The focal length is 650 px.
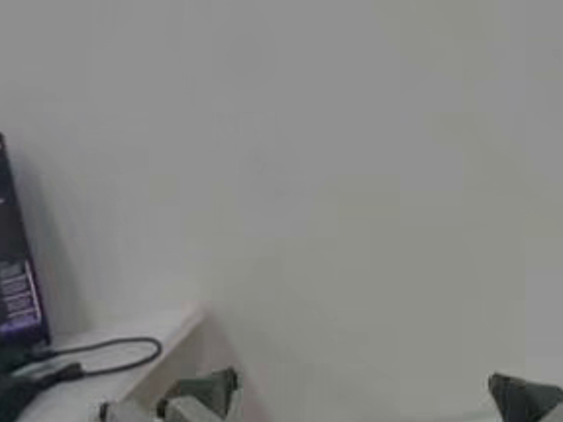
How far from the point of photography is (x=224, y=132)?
72.7 centimetres

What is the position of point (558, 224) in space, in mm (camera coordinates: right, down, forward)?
(291, 14, 654)

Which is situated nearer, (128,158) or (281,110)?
(281,110)

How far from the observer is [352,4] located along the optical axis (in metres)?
0.673

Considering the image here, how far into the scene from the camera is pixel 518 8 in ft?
2.076

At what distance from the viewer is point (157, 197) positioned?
0.758m

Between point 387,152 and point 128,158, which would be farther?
point 128,158

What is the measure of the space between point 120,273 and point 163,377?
0.136 m

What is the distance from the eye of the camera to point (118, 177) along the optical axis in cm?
76.6

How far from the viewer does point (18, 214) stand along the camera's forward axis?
76.8cm

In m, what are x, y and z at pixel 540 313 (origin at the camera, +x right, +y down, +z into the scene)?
(0.279, 0.110, 0.670)

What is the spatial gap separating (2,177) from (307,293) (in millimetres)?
372

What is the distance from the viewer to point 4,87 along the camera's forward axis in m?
0.784

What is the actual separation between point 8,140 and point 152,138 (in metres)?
0.180

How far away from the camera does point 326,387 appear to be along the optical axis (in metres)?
0.743

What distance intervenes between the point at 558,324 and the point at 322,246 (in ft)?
0.883

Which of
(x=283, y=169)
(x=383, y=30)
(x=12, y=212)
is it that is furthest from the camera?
(x=12, y=212)

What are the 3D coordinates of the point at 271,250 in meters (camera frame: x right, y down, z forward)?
(-0.010, 0.044, 0.734)

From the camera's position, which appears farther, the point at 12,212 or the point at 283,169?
the point at 12,212

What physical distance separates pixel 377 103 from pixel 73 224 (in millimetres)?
386

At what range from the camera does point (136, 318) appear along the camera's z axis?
78.3 cm

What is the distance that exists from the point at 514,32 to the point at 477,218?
194 mm

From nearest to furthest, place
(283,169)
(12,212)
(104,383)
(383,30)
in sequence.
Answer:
(104,383)
(383,30)
(283,169)
(12,212)
